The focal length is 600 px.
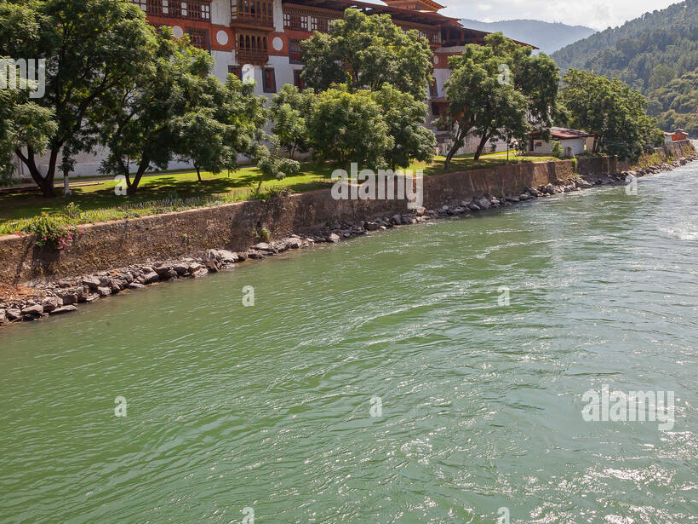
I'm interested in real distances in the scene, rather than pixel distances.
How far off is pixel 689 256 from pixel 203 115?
2512 centimetres

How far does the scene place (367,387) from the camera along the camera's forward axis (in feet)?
50.1

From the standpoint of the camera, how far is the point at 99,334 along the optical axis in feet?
66.2

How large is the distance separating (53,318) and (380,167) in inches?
906

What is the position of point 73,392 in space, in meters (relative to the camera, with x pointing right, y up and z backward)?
(-7.06, -3.32, -15.94)

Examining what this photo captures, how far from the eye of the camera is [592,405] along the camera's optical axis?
13568mm

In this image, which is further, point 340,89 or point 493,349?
point 340,89

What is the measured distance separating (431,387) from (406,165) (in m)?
29.0

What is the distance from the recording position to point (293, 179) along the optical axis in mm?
38864

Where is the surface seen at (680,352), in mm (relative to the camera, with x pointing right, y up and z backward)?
(9185, -2485, -16244)

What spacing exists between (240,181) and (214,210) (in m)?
8.27

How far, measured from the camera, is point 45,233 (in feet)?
79.3

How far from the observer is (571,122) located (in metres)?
72.4

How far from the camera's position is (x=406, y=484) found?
11.3 meters

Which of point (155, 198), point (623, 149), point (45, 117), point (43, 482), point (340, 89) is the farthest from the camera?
point (623, 149)

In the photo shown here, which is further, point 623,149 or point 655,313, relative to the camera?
point 623,149

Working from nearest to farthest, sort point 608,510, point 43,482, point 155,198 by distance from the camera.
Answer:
point 608,510
point 43,482
point 155,198

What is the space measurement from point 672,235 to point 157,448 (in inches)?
1175

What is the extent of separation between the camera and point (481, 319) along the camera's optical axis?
19761mm

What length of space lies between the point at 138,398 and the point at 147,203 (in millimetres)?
17298

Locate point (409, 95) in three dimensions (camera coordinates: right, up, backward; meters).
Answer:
(4.56, 12.43, -43.46)

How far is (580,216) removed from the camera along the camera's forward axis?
40923 millimetres
